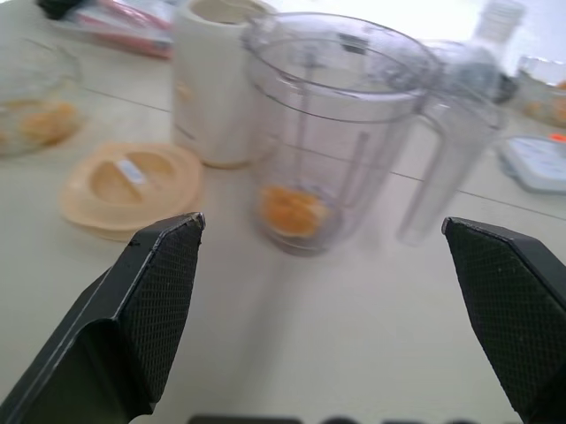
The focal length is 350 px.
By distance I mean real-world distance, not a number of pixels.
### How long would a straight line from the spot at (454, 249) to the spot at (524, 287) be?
About 3.1 cm, straight-line.

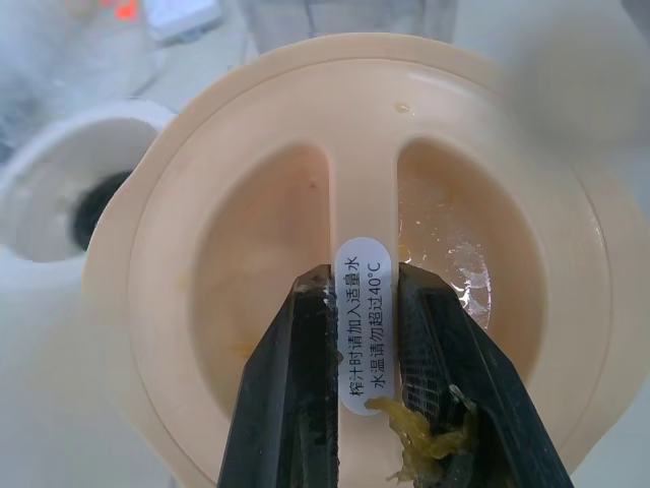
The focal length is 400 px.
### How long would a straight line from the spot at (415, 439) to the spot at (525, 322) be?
About 5.2 cm, straight-line.

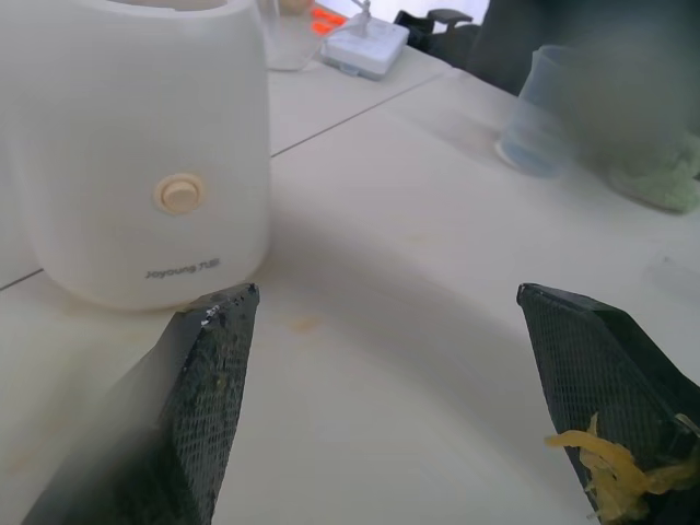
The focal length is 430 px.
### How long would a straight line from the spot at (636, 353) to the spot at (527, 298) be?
About 3.1 cm, straight-line.

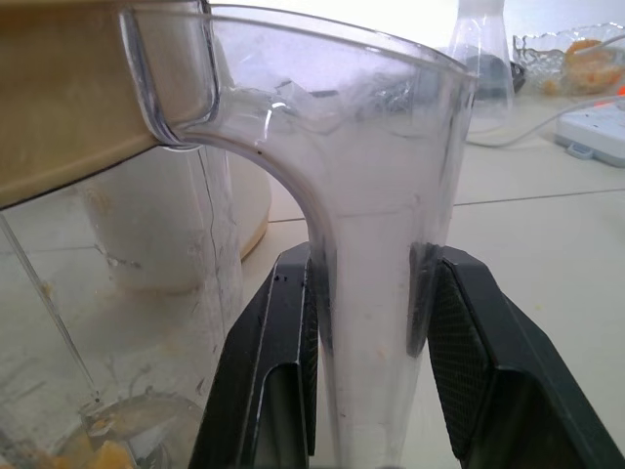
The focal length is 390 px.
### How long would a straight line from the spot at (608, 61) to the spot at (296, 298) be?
About 66.3 cm, straight-line.

